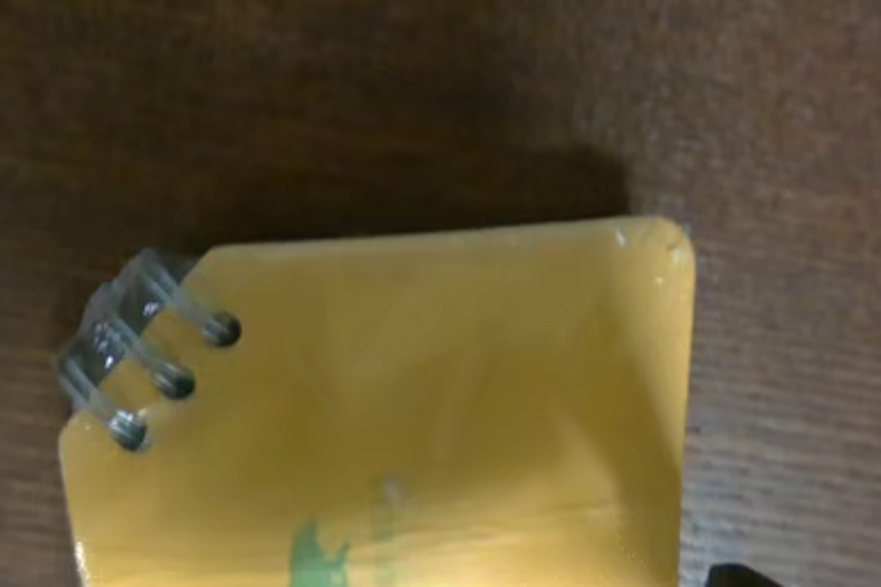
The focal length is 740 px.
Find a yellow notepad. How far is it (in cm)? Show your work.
Pixel: (373, 533)
Endpoints: (64, 475), (678, 475)
Size in pixels = 678 - 64 = 614 px
Real size: about 7.7 cm
Depth = focal length * real size / size in pixels = 740 * 7.7 / 614 = 9.3 cm
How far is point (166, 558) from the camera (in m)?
0.092
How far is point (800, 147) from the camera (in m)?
0.102
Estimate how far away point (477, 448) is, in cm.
9.1
